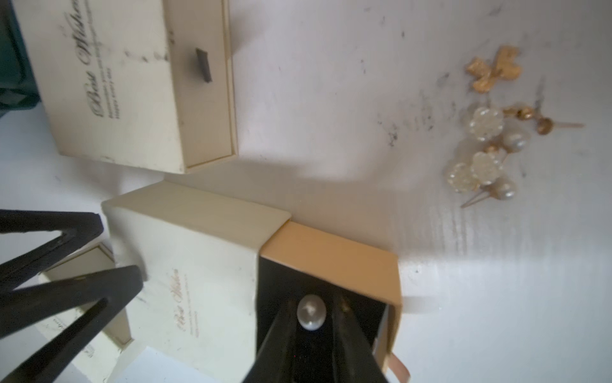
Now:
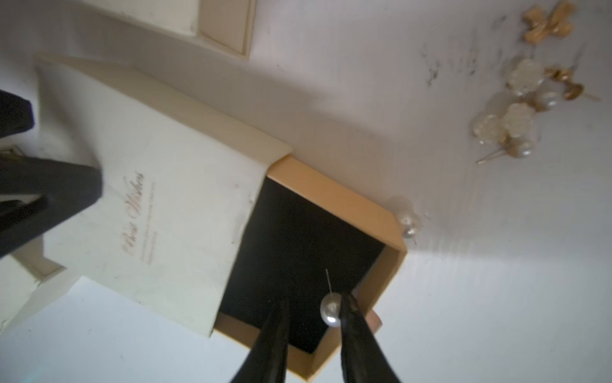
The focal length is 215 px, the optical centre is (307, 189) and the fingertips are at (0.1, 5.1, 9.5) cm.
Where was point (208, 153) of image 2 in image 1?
[212, 248]
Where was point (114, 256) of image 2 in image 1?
[174, 333]
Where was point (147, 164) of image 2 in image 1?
[178, 262]
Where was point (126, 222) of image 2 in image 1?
[175, 306]
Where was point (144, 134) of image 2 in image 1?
[170, 240]
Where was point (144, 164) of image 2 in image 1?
[176, 262]
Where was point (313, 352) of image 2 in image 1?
out of view
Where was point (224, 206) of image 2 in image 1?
[235, 286]
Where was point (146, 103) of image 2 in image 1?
[166, 220]
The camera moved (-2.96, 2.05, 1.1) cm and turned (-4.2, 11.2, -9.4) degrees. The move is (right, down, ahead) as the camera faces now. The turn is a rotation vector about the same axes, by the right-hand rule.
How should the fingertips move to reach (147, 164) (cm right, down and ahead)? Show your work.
In image 1: (178, 262)
Lens distortion: small, but non-square pixels can throw off triangulation
Depth by eye ≈ 8.5 cm
Right of the camera = (x - centre x) · depth / focal length = (147 - 307) · 8.5 / 215 = -6.3 cm
Down from the camera = (y - centre y) · depth / focal length = (164 - 189) · 8.5 / 215 = -1.0 cm
From the fingertips = (right, down, depth) - fingertips = (-6.3, -1.0, 8.5) - (0.1, 5.1, 9.5) = (-6.4, -6.1, -1.0) cm
Is that point where the fingertips would close? no
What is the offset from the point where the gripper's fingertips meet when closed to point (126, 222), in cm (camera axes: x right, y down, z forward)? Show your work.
In image 1: (175, 306)
Lens distortion: small, but non-square pixels can throw off triangulation
Depth by eye ≈ 9.5 cm
Right of the camera = (x - centre x) · depth / focal length = (126 - 307) · 9.5 / 215 = -8.0 cm
Down from the camera = (y - centre y) · depth / focal length = (222 - 189) · 9.5 / 215 = 1.5 cm
From the fingertips = (right, down, depth) - fingertips = (-8.0, 1.5, 9.5) - (0.1, 5.1, 9.5) = (-8.1, -3.6, 0.0) cm
Is that point where the fingertips would close? no
